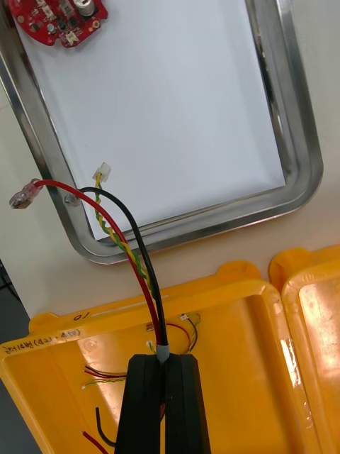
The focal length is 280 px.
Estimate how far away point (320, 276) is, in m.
0.24
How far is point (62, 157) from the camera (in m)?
0.29
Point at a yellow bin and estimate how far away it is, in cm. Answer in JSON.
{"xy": [248, 333], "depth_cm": 33.3}
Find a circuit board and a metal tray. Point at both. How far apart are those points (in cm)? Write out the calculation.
Circuit board: at (61, 21), depth: about 25.1 cm
Metal tray: at (301, 148), depth: about 25.7 cm
Offset across the image: about 24.8 cm
Depth offset = 25.7 - 25.1 = 0.6 cm
Distance = sqrt(offset across the image^2 + depth offset^2) = sqrt(24.8^2 + 0.6^2) = 24.8 cm
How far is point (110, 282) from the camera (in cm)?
33.4
